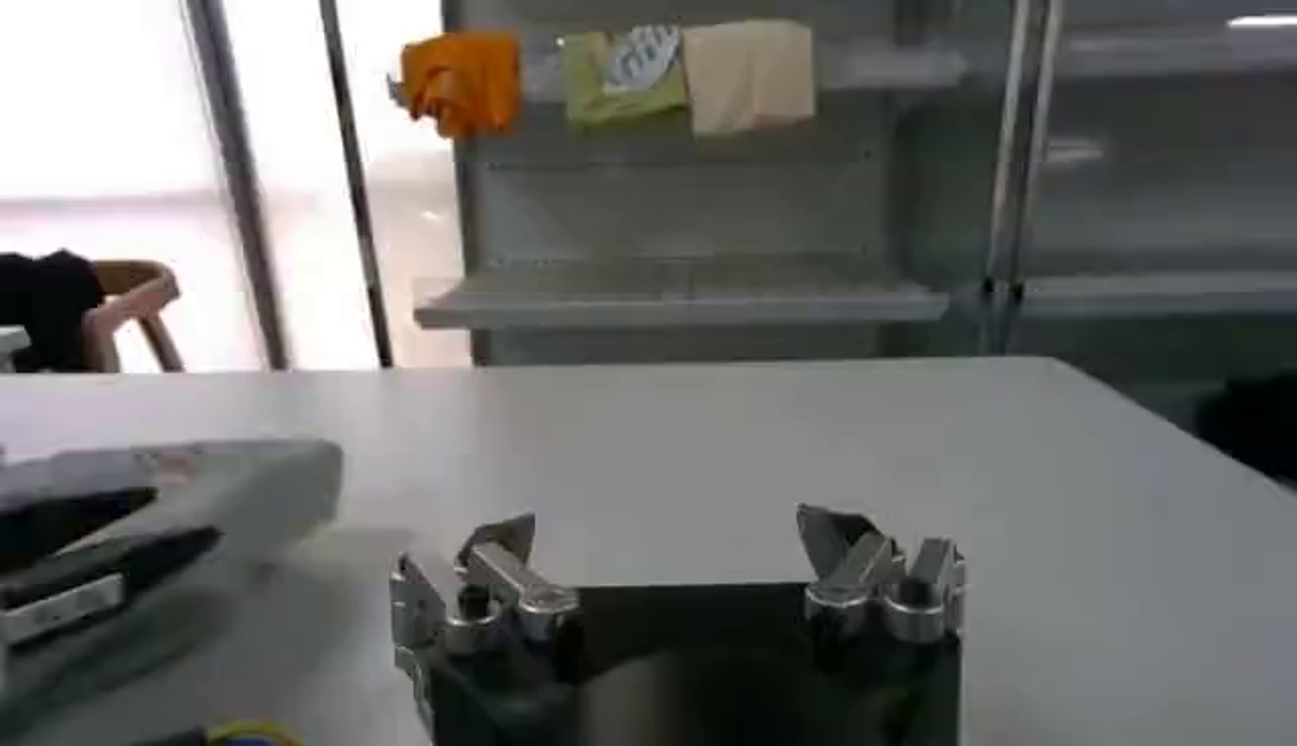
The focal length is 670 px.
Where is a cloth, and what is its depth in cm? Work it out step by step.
Pixel: (750, 57)
Opposite edges: (688, 83), (813, 68)
Span in pixels = sqrt((813 - 688)^2 + (83 - 68)^2) = 126 px
True span ≈ 18.8 cm
Distance = focal length * true span / span in pixels = 670 * 18.8 / 126 = 100.0 cm
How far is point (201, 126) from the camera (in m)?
1.721
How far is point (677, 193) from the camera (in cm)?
142.6
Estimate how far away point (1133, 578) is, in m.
0.294
